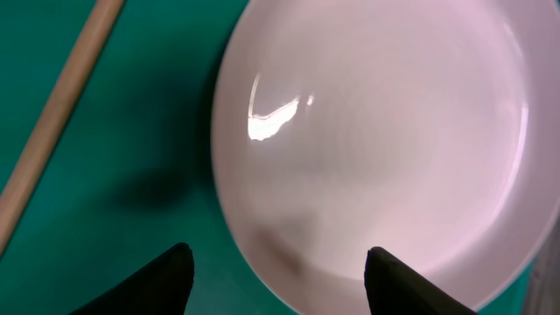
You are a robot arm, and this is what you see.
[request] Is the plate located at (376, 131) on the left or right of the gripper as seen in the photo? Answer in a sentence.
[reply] For alignment with the plate located at (376, 131), the direction of travel is right.
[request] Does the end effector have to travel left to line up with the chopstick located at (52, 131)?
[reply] yes
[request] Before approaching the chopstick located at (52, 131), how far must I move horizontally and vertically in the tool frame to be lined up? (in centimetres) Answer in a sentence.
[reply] In the tool frame, pointing the fingers straight at the chopstick located at (52, 131) calls for a shift of 8.9 centimetres left and 3.3 centimetres up.
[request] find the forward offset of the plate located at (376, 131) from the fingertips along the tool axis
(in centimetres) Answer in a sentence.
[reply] The forward offset of the plate located at (376, 131) from the gripper's fingertips along the tool axis is 6.8 centimetres.
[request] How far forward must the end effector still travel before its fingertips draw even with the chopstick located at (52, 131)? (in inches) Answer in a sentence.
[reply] Counting only the direction the gripper points, the chopstick located at (52, 131) is ahead of the jaw tips by 1.3 inches.
